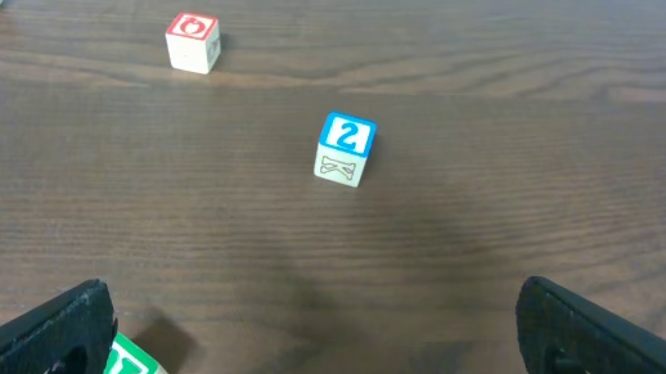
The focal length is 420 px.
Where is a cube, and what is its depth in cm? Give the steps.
Position in the image: (347, 134)
Opposite edges: (334, 180), (353, 117)
Size in pixels = √((353 - 334)² + (180 - 117)²) = 66 px
True size ≈ 4.0 cm
Depth = focal length × true size / size in pixels = 420 × 4.0 / 66 = 25.5 cm
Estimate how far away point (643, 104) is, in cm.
33.5
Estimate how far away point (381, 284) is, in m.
0.22
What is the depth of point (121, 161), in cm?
25.8
